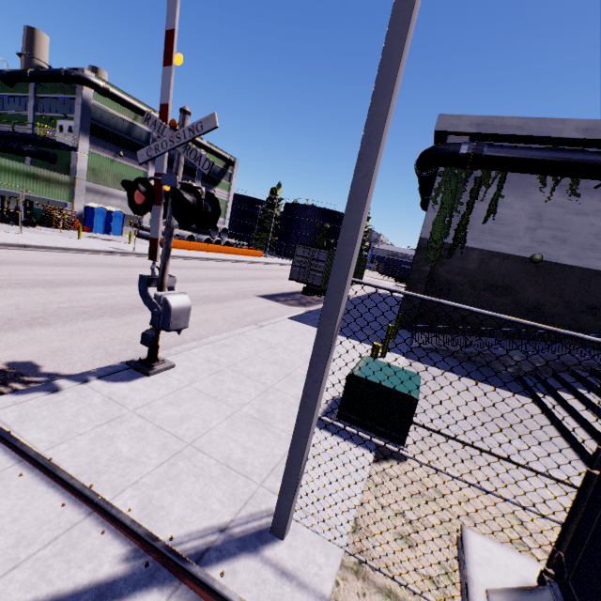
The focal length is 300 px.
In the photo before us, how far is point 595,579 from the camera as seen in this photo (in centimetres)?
152

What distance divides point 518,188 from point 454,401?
11701 mm

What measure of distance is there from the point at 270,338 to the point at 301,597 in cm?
744

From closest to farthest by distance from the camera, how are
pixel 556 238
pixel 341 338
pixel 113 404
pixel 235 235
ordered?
pixel 113 404
pixel 341 338
pixel 556 238
pixel 235 235

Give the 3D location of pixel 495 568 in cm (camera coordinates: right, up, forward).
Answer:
(124, -171, 192)

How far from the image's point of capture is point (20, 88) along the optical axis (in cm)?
3281

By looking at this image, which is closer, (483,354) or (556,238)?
(483,354)

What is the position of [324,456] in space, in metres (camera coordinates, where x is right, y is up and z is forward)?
(0.39, -2.53, 4.86)

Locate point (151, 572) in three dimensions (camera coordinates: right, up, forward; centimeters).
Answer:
(-138, -252, 278)

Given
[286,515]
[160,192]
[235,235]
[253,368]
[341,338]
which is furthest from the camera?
[235,235]

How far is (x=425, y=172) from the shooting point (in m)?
15.9

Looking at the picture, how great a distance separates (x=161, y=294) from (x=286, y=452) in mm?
3686

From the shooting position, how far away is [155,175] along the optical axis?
5984 millimetres

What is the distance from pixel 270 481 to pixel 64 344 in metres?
6.25

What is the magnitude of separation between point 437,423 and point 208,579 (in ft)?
19.0

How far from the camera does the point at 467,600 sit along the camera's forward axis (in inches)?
69.8

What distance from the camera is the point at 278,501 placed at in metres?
3.32

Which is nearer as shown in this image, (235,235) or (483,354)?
(483,354)

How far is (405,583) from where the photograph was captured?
3.16m

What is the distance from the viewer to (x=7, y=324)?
7.57m

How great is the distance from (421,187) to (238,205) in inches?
2404

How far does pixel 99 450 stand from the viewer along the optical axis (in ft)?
13.2
